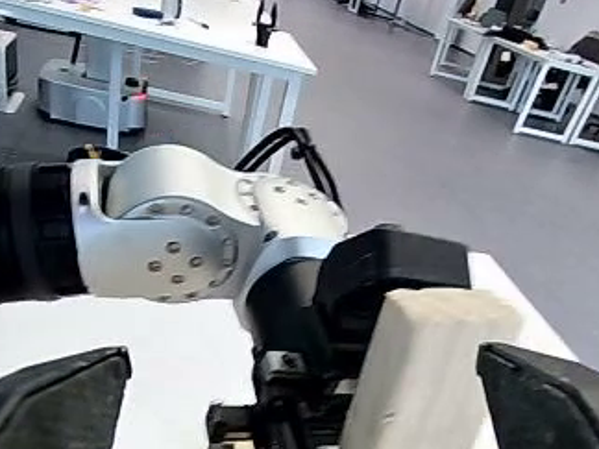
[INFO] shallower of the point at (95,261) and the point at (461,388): the point at (461,388)
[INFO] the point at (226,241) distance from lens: 24.6 cm
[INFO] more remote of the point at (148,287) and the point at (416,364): the point at (148,287)
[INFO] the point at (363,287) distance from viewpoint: 17.1 cm
